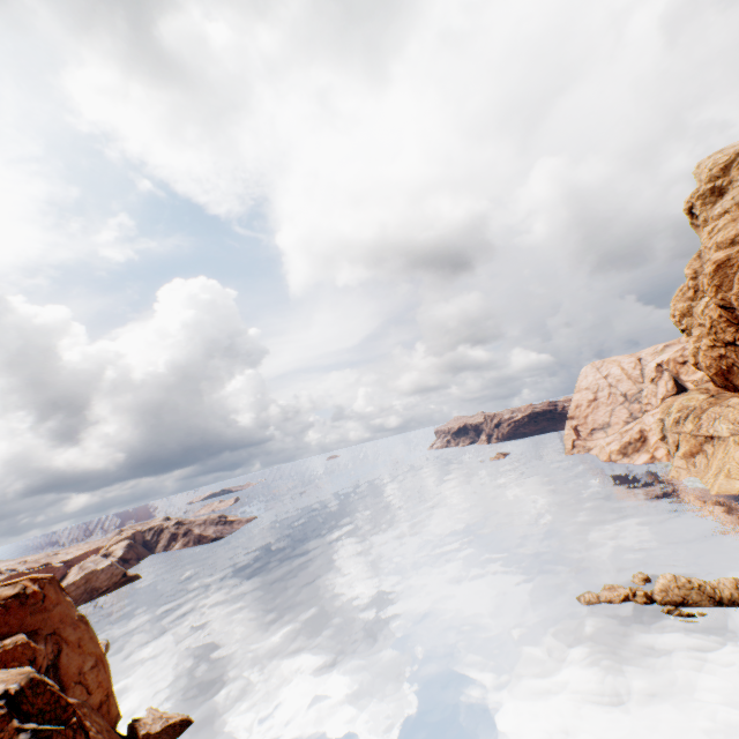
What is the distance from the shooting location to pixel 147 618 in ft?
245

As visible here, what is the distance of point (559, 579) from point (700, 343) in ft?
122

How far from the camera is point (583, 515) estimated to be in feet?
228

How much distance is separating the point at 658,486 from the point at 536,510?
23958 mm

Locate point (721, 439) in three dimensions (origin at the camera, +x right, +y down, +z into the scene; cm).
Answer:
(6738, 1339, 7081)

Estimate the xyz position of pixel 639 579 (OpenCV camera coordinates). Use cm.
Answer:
(3290, 2558, 4509)

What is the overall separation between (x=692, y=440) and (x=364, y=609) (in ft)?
237

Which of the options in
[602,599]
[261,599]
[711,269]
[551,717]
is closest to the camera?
[711,269]

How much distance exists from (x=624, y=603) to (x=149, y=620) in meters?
82.3

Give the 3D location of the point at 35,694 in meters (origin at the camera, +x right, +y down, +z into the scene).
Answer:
(-24.02, 23.35, 26.55)

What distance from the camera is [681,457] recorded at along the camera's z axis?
76.1 m

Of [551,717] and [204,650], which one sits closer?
[551,717]

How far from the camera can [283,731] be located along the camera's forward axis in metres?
36.1

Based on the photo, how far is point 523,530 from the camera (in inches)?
2749

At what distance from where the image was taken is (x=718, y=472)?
218ft

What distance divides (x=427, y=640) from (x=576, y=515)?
4180cm

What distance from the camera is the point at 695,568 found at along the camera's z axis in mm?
44844

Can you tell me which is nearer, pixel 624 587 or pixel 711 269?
pixel 711 269

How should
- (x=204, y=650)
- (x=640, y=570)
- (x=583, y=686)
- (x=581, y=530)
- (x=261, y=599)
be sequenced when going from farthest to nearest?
(x=261, y=599), (x=581, y=530), (x=204, y=650), (x=640, y=570), (x=583, y=686)

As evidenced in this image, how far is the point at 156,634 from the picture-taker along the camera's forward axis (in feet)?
216

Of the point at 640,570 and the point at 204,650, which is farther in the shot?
the point at 204,650

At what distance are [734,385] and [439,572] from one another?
49.7 m

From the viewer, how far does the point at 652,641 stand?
35.4 metres
